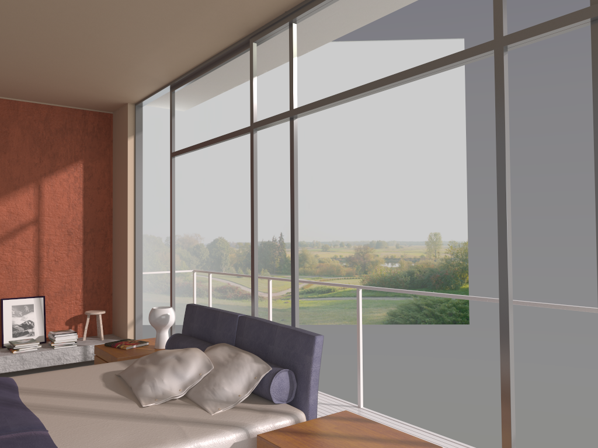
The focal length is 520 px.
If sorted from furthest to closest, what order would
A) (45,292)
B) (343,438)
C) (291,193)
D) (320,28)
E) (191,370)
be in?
1. (45,292)
2. (320,28)
3. (291,193)
4. (191,370)
5. (343,438)

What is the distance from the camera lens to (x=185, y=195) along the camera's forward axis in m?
23.4

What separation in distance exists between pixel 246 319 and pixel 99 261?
3.86m

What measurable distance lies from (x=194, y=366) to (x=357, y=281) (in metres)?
20.2

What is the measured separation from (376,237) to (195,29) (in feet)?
63.8

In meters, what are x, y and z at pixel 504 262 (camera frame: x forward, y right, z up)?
(2.42, 0.96, -0.18)

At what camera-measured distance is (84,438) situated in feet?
7.79

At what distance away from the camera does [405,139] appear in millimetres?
23059

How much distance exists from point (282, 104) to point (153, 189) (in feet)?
23.0

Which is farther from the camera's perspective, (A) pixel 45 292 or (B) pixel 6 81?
(A) pixel 45 292

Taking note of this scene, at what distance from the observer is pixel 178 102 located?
632 centimetres

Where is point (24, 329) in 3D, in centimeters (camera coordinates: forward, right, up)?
(602, -319, -123)

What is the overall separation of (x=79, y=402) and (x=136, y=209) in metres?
3.70

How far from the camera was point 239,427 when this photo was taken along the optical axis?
2511mm

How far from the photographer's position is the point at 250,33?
4.23m

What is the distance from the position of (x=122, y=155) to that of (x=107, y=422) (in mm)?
4469

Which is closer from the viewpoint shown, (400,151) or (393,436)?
(393,436)

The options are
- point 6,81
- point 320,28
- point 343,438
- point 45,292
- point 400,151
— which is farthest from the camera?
point 400,151

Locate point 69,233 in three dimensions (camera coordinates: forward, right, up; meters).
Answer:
(6.42, -2.84, -0.12)

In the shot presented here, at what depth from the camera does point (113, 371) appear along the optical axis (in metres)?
3.58

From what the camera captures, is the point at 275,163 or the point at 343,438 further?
the point at 275,163

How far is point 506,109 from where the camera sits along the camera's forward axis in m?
2.43

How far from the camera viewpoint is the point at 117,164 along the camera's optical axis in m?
6.61
